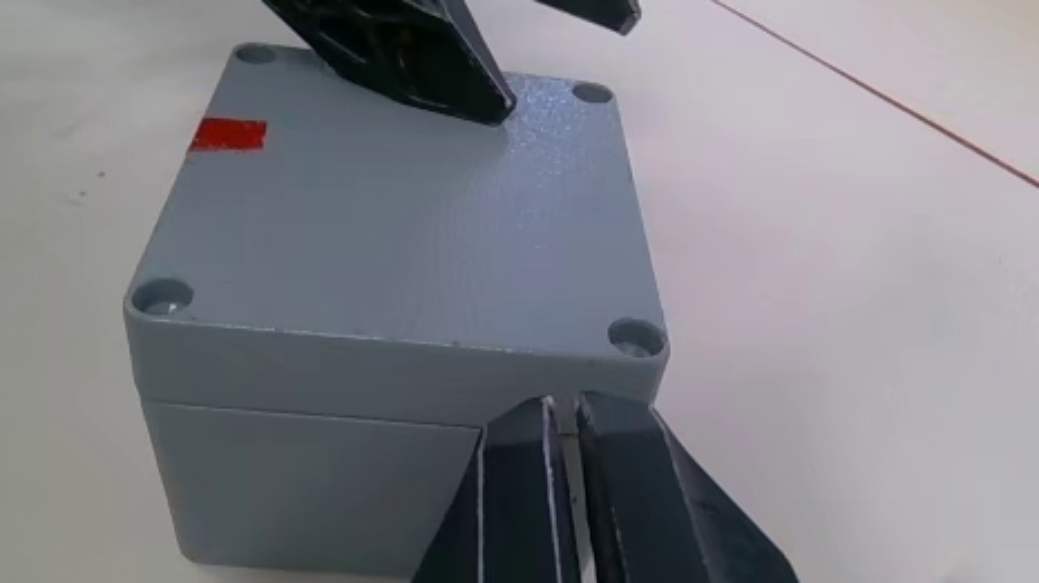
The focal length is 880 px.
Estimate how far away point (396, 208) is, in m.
0.122
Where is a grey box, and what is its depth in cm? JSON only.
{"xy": [372, 271], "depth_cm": 11.0}
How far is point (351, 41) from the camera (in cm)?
14.8
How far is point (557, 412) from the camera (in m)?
0.110
